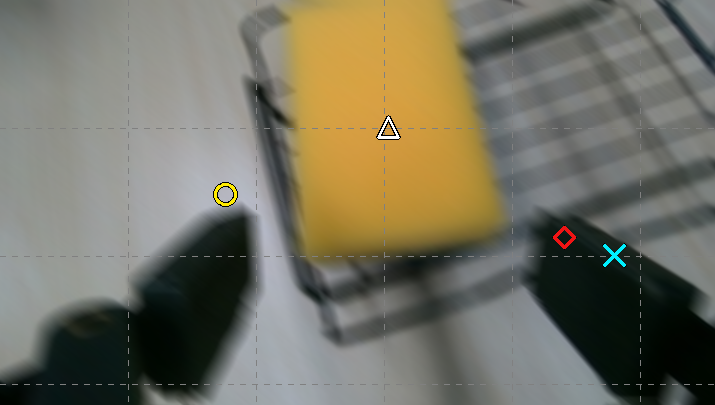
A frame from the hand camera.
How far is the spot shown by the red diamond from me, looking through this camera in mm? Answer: Approximately 79 mm.
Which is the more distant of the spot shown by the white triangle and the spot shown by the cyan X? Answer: The spot shown by the white triangle.
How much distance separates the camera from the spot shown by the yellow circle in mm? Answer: Approximately 210 mm.
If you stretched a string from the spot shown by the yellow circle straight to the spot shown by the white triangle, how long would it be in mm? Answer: Approximately 117 mm.
